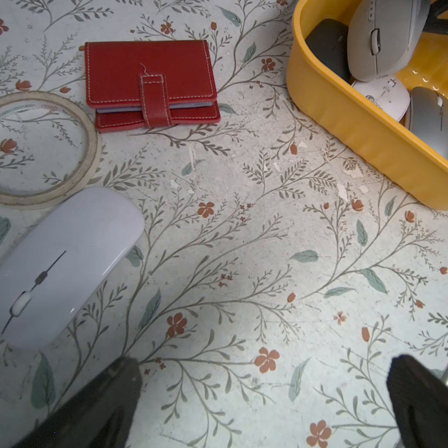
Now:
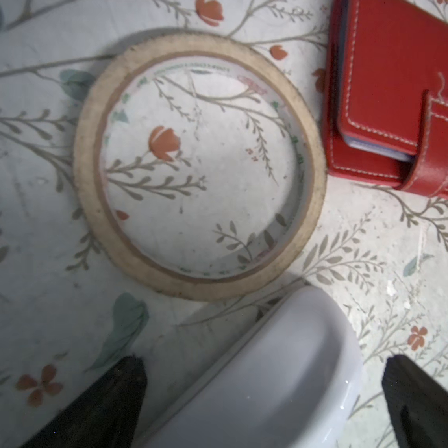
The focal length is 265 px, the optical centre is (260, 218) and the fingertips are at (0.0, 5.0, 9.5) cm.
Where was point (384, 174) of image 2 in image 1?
[131, 121]
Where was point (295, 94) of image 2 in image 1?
[70, 102]
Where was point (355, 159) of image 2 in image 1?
[110, 119]
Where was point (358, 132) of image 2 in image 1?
[98, 104]
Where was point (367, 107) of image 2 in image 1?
[102, 92]
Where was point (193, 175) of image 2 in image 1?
[25, 155]
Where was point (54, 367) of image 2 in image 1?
out of view
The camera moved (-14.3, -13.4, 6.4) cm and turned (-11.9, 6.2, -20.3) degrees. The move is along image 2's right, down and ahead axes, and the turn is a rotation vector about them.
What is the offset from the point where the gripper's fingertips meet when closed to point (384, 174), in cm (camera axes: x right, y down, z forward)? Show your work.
Match in image 1: (131, 121)
Lens distortion: small
With the camera's turn undone = (131, 121) rotated by (11.9, -6.2, 20.3) degrees = (136, -9)
Parallax in x = 136 − 384 = -248 px
Pixels from centre = 136 − 260 = -124 px
Depth = (focal length × move right − pixels from centre × move ahead) / parallax = (265 × (-14.3) − (-124) × 6.4) / (-248) = (-3789.5 − (-793.6)) / (-248) = -2995.9 / (-248) = 12.1 cm
Right of the camera = (x − centre x) × depth / focal length = (384 − 260) × 12.1 / 265 = 5.7 cm
Down from the camera = (y − centre y) × depth / focal length = (174 − 218) × 12.1 / 265 = -2.0 cm
From the fingertips = (right, down, depth) − fingertips = (5.7, -2.0, 12.1) − (0.0, 5.0, 9.5) = (5.7, -7.0, 2.6) cm
If I closed now, would that point be between the fingertips? no
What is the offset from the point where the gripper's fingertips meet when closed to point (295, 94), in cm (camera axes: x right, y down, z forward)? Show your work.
Match in image 1: (70, 102)
Lens distortion: small
With the camera's turn undone = (70, 102) rotated by (11.9, -6.2, 20.3) degrees = (65, -70)
Parallax in x = 65 − 295 = -230 px
Pixels from centre = 65 − 260 = -195 px
Depth = (focal length × move right − pixels from centre × move ahead) / parallax = (265 × (-14.3) − (-195) × 6.4) / (-230) = (-3789.5 − (-1248)) / (-230) = -2541.5 / (-230) = 11.1 cm
Right of the camera ≈ 1.5 cm
Down from the camera ≈ -4.8 cm
From the fingertips = (right, down, depth) − fingertips = (1.5, -4.8, 11.1) − (0.0, 5.0, 9.5) = (1.5, -9.8, 1.6) cm
If I closed now, would that point be between the fingertips? no
